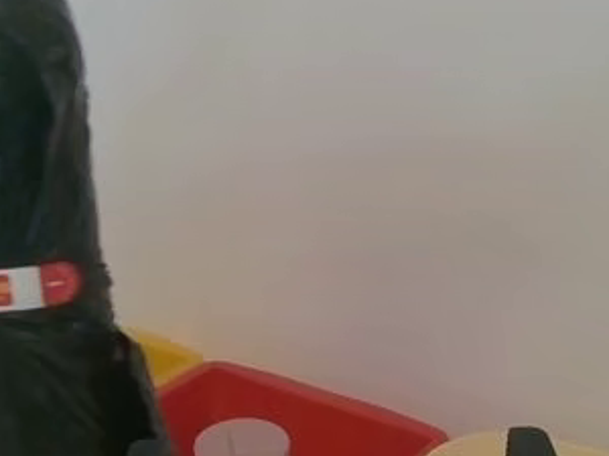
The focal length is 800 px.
Q1. Depth-wise, which is further back, the bag at (7, 300) or point (195, 171)? Reply in plain English.
A1. It's point (195, 171).

Q2. distance camera point (459, 333)
No need to be exact. Reply in plain English.
A2. Close to 20 inches.

Q3. Camera distance of point (173, 329)? No need to be exact. Reply in plain English.
A3. Around 26 inches.

Q4. How far apart are point (173, 329) and the bag at (7, 300) in real space, point to point? No need to be exact. Reply in plain English.
A4. Somewhere around 19 inches.

Q5. How far away does point (305, 33) sit from the point where this was shot? No need to be exact. Reply in plain English.
A5. Around 21 inches.

